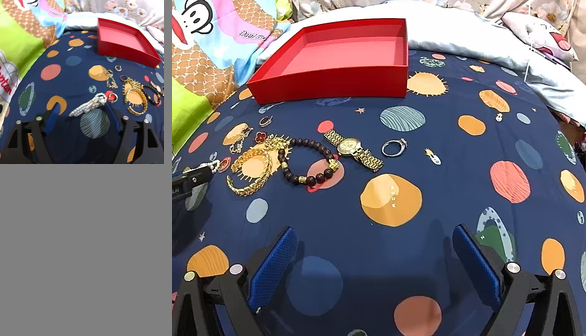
Checking: how far is the empty red box at column 340, row 58 from point column 294, row 291?
A) 77 millimeters
B) 365 millimeters
C) 168 millimeters
D) 35 millimeters
B) 365 millimeters

Depth reading at the gold watch at column 353, row 150?
A) 412 millimeters
B) 177 millimeters
C) 116 millimeters
D) 270 millimeters
B) 177 millimeters

From point column 234, row 61, how far is the pale blue pillow at column 499, row 48?
A) 469 millimeters
B) 1026 millimeters
C) 1517 millimeters
D) 693 millimeters
D) 693 millimeters

Point column 503, row 73 from the gold watch at column 353, row 150, distance?
A) 2558 millimeters
B) 404 millimeters
C) 747 millimeters
D) 1383 millimeters
B) 404 millimeters

Say the depth of the empty red box at column 340, row 58.
A) 1551 millimeters
B) 706 millimeters
C) 321 millimeters
D) 3410 millimeters
C) 321 millimeters

Am I right that the pale blue pillow at column 499, row 48 is closer to the camera than point column 316, row 161, or not?
A) No
B) Yes
A) No

Based on this photo, what's the distance between point column 464, row 319 and point column 316, row 161?
A) 181 millimeters
B) 358 millimeters
A) 181 millimeters

